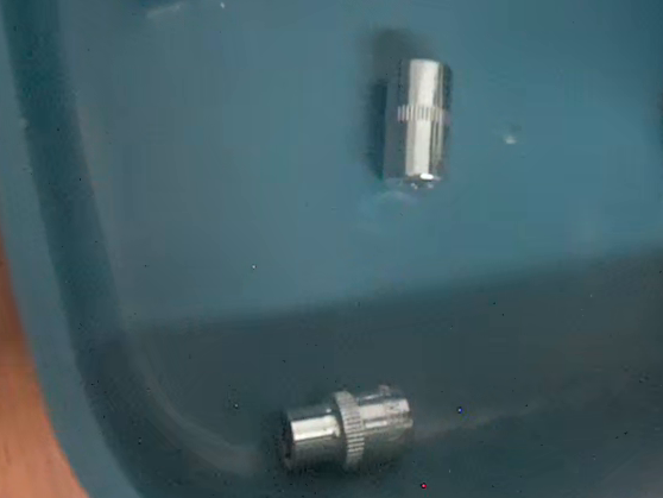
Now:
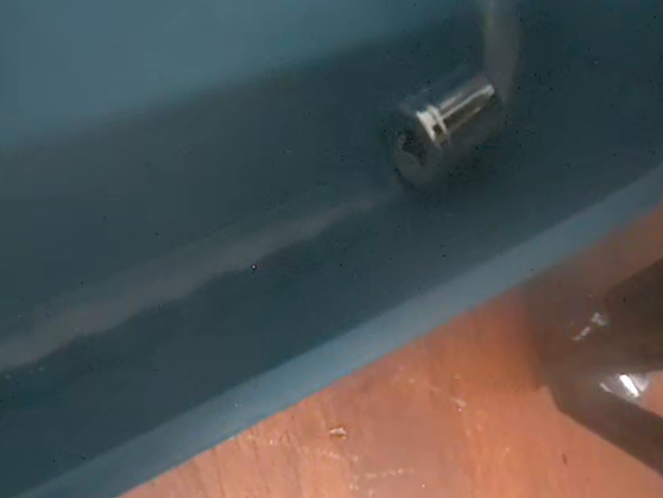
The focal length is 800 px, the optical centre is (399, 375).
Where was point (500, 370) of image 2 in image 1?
out of view
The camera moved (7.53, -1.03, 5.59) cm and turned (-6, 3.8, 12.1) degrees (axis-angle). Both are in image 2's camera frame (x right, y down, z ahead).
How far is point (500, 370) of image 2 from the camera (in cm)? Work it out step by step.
Same point in image 1: out of view, so can't triangulate
Depth ~ 21.0 cm
